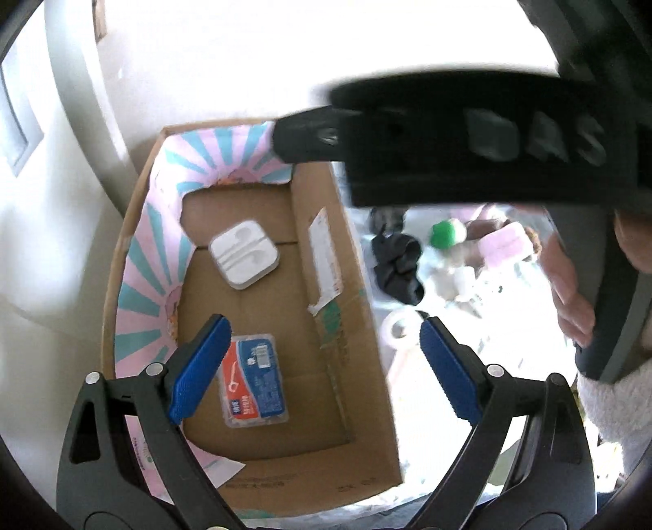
Which one is less deep in the scene, the black scrunchie at 397,261 or the cardboard box at 367,326?
cardboard box

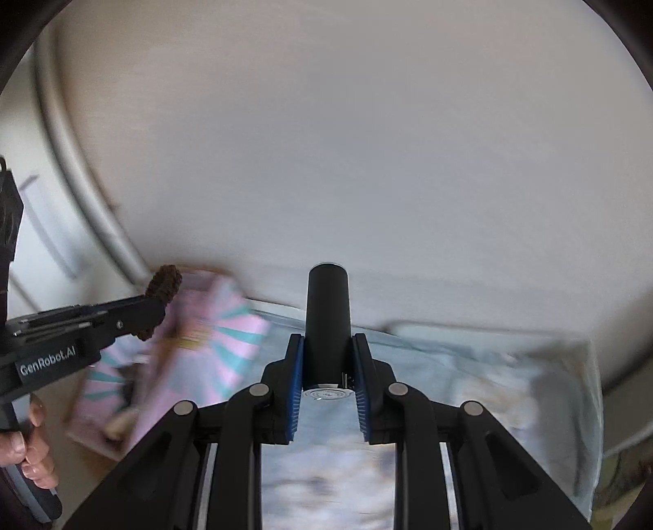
Which one is less deep in the scene, the spot at pixel 368,62 or the spot at pixel 393,439?
spot at pixel 393,439

